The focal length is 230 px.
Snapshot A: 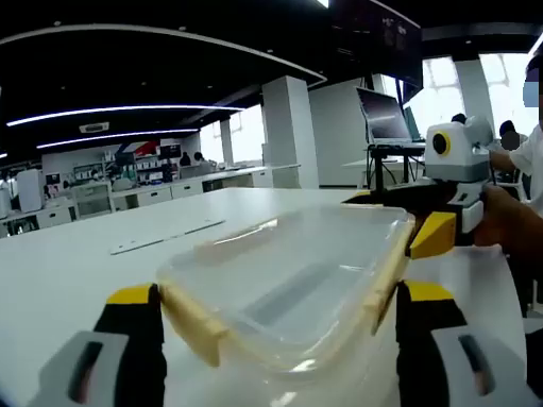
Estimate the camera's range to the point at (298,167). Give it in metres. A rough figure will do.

4.2 m

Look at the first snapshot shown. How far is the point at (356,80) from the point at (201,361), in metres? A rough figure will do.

5.1 m

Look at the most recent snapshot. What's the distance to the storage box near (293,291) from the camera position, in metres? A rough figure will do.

0.2 m

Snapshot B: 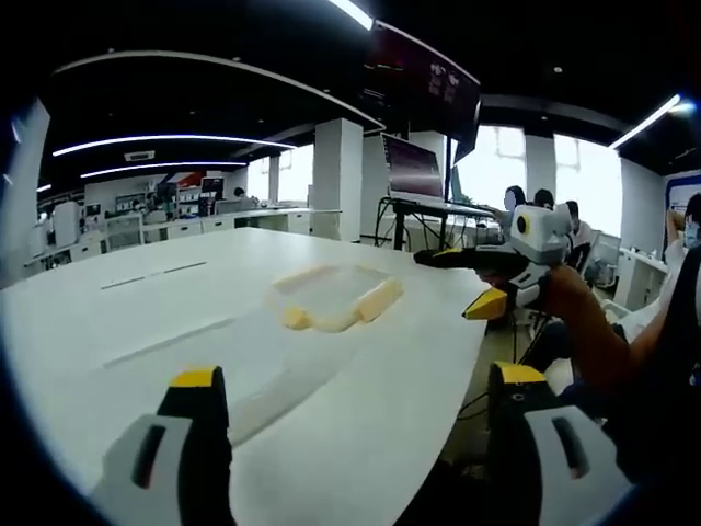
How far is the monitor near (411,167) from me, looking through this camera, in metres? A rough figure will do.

0.8 m

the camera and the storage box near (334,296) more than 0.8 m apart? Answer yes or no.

No

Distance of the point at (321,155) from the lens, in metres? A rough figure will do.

4.2 m

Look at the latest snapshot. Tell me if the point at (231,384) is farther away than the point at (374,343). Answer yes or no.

No

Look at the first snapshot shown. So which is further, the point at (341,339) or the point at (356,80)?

The point at (356,80)

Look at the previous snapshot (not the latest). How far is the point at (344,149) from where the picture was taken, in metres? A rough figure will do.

4.6 m

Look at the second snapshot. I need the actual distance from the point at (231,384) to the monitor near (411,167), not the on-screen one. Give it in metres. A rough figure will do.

0.9 m

